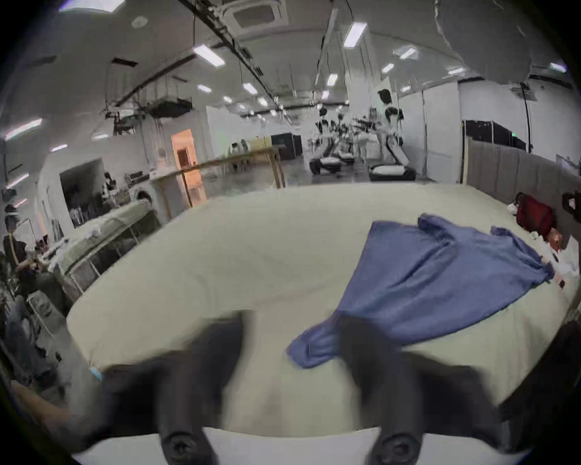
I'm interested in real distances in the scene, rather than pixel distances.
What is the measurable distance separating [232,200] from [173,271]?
66.0cm

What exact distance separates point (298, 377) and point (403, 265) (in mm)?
286

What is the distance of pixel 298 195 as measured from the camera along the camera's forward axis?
0.915 meters

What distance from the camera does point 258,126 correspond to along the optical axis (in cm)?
702.9

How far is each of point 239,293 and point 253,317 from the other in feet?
0.240

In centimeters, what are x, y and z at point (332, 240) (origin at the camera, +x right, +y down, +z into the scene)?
(11.3, 2.1, 46.7)

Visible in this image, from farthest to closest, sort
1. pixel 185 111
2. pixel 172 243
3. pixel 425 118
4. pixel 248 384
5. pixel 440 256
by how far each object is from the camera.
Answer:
pixel 185 111 > pixel 425 118 > pixel 172 243 > pixel 440 256 > pixel 248 384

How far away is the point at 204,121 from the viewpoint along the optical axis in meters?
5.512

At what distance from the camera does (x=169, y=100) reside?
3.982 metres

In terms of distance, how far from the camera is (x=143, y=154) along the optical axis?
205.16 inches

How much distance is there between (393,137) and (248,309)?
108.85 inches

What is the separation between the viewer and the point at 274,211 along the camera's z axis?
0.738 m

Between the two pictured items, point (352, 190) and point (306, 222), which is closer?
point (306, 222)

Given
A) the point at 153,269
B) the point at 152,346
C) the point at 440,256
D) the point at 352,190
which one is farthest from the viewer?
the point at 352,190

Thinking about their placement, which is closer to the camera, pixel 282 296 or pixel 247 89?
pixel 282 296

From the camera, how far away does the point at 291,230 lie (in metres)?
0.556

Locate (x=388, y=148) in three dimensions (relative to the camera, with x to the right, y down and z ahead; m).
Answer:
(1.454, -1.249, 2.201)

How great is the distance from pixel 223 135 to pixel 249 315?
26.812 feet

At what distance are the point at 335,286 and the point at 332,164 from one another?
12.010ft

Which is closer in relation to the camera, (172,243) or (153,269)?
(153,269)

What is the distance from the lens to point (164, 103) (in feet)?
12.848

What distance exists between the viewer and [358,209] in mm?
642

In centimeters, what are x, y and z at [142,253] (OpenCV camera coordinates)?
(-61.5, 8.4, 57.3)
